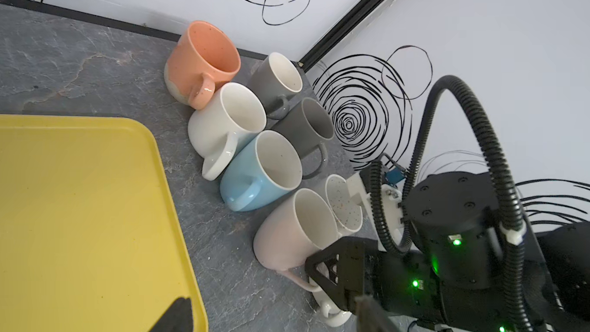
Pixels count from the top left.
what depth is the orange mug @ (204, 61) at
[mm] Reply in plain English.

The orange mug @ (204, 61) appears at a camera distance of 391 millimeters.

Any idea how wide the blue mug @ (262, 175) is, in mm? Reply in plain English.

For the blue mug @ (262, 175), the width is 73 millimeters.

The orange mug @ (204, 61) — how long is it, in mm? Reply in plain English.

The overall length of the orange mug @ (204, 61) works out to 121 millimeters.

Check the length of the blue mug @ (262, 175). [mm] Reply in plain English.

The overall length of the blue mug @ (262, 175) works out to 117 millimeters.

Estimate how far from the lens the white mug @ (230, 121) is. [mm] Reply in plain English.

The range from the camera to the white mug @ (230, 121) is 381 millimeters.

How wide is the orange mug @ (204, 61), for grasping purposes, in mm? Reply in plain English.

Side to side, the width of the orange mug @ (204, 61) is about 83 millimeters.

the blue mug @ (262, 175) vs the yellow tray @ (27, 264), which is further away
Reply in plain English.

From the camera's viewpoint, the farther of the blue mug @ (262, 175) and the yellow tray @ (27, 264) is the blue mug.

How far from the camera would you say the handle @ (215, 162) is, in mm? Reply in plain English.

The camera depth at the handle @ (215, 162) is 379 millimeters.

